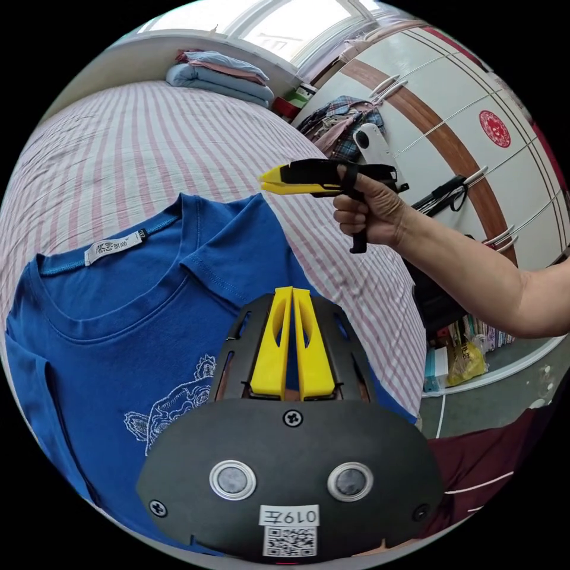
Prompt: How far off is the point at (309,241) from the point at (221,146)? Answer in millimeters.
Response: 307 mm

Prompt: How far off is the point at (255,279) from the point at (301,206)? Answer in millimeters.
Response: 240 mm

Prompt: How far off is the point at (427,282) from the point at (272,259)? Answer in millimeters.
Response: 1335 mm

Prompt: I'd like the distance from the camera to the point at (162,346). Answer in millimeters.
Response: 124 mm

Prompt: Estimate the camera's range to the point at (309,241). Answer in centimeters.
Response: 31.4 cm

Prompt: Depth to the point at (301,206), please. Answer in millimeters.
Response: 352 mm

